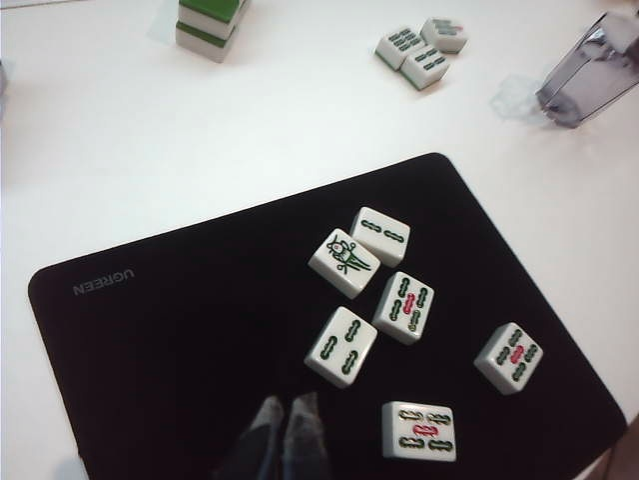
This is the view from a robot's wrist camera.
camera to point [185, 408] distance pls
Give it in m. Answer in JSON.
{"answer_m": 0.278}
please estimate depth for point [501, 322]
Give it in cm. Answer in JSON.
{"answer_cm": 37.8}
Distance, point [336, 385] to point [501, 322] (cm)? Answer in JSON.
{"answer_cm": 16.0}
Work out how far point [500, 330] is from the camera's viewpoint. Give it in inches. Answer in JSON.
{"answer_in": 14.1}
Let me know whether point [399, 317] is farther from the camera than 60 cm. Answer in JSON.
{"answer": false}
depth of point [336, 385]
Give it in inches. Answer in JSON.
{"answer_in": 11.9}
